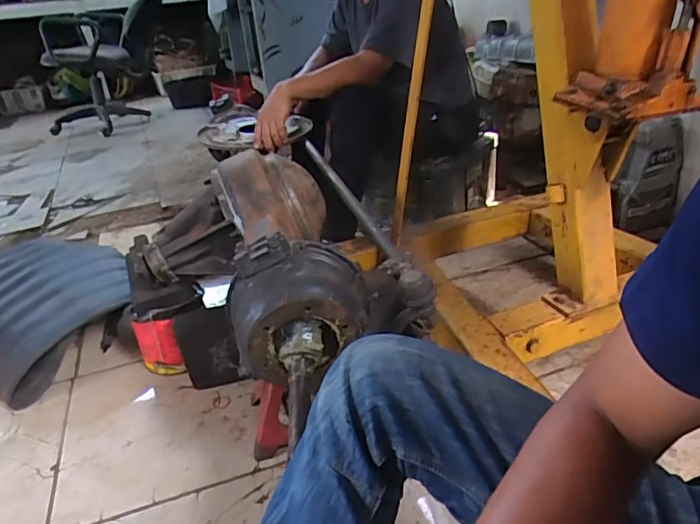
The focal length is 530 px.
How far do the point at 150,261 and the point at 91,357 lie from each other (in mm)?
323

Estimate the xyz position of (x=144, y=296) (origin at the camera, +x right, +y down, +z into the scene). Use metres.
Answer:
(-0.413, 0.069, 1.067)

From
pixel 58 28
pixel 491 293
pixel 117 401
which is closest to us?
pixel 117 401

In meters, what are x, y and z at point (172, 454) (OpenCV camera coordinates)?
(-0.309, 0.334, 0.924)

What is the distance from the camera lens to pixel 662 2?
0.68 meters

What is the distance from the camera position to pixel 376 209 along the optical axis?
5.434ft

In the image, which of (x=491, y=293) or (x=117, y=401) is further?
(x=491, y=293)

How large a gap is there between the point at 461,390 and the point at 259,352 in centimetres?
27.8

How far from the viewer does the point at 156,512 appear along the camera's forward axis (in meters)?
0.82

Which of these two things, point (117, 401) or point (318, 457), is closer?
point (318, 457)

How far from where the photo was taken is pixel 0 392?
3.559 ft

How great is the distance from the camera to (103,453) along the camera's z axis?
94.0 centimetres

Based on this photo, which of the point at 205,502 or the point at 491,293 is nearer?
the point at 205,502

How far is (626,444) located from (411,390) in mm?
194

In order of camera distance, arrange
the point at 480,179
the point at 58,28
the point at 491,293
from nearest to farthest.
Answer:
the point at 491,293 → the point at 480,179 → the point at 58,28

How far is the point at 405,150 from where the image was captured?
1.08m

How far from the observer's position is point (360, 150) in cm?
147.1

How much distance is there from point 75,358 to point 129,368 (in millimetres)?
138

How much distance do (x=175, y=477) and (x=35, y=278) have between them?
650mm

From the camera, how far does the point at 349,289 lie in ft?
2.32

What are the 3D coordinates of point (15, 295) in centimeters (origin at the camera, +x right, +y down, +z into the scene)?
(-75.4, 7.5, 119.8)

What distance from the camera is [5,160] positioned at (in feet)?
8.07

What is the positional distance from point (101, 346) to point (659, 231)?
1471 mm
